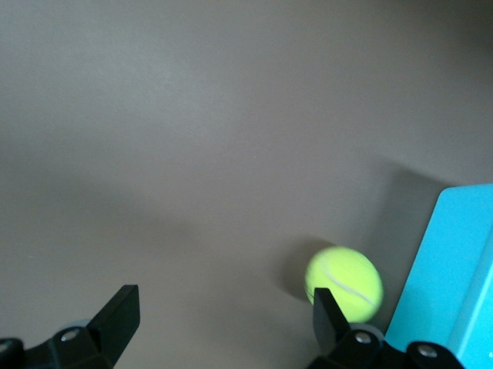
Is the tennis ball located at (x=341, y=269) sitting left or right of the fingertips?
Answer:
right
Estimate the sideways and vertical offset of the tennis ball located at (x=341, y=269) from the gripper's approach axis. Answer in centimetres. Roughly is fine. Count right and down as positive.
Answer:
9, 3
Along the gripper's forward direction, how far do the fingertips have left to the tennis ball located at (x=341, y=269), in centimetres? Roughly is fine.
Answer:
10
